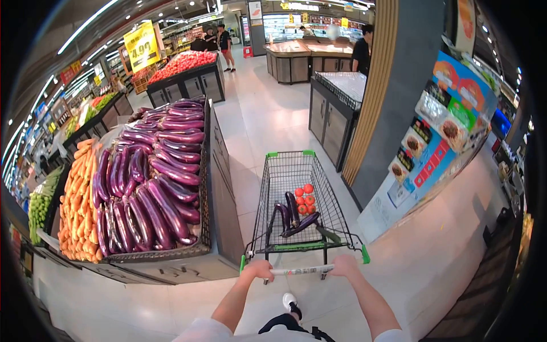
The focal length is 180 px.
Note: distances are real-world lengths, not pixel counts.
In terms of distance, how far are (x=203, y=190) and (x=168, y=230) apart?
31.1cm

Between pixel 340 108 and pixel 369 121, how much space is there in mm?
420

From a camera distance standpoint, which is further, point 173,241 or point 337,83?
point 337,83

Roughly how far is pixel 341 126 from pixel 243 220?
4.431 feet

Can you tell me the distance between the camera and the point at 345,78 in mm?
1797

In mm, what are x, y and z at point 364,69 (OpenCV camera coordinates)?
(1226, -1366, 1754)

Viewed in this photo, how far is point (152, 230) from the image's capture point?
620 mm

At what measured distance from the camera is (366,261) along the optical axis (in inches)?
22.19

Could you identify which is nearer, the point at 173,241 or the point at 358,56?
the point at 173,241

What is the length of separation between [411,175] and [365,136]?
58.0 cm

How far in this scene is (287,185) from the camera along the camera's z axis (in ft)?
4.342

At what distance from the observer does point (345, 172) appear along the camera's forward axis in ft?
5.673

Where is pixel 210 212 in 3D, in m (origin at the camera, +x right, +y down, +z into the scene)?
(-0.310, 0.202, 0.863)

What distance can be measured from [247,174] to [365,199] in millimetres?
1310

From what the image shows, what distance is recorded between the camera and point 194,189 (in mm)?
811

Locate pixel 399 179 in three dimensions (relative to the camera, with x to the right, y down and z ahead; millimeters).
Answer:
(809, 32, 886)

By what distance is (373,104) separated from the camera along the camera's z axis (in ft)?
3.382

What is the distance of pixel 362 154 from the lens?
1377mm

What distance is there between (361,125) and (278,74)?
261.6 cm

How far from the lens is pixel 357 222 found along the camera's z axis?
1592 mm
